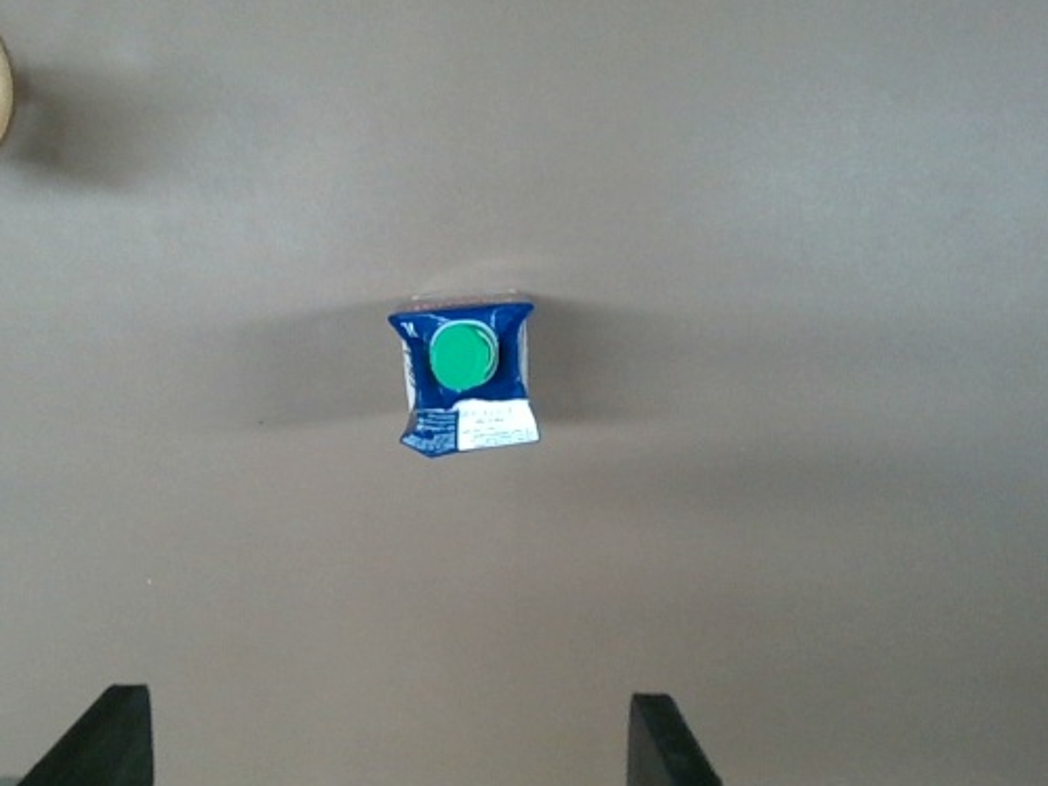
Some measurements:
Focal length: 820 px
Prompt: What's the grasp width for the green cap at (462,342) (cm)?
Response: 3.1

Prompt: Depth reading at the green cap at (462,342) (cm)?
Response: 37.9

